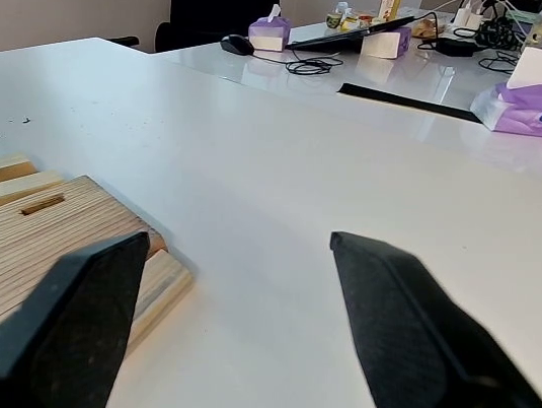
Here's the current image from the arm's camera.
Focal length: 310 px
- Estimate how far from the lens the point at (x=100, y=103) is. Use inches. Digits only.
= 20.1
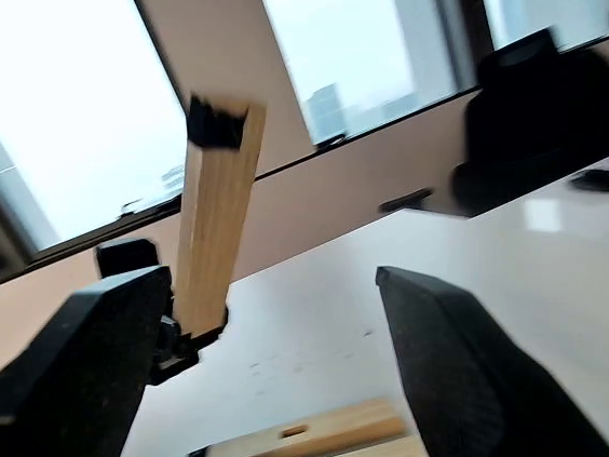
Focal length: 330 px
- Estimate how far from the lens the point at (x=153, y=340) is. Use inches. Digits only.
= 3.4
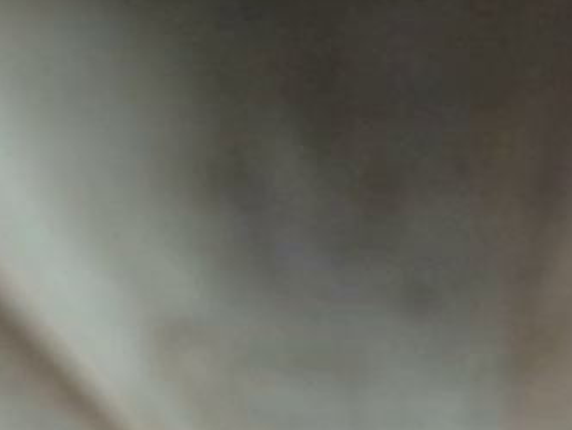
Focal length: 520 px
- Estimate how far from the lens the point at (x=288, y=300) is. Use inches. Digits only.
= 2.7
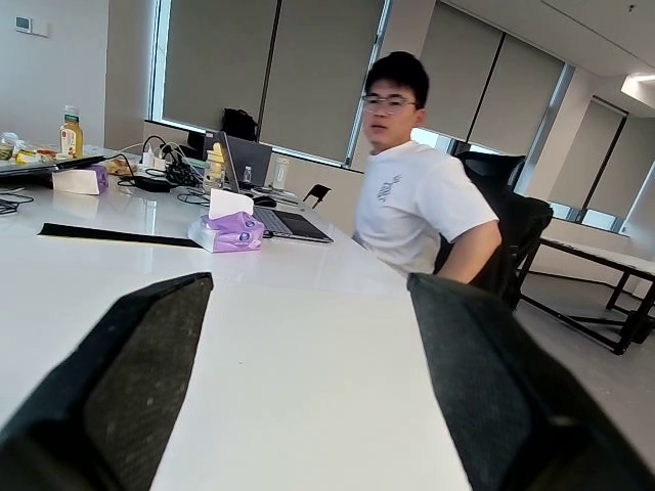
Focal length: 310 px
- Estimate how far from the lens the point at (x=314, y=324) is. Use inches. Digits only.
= 16.4
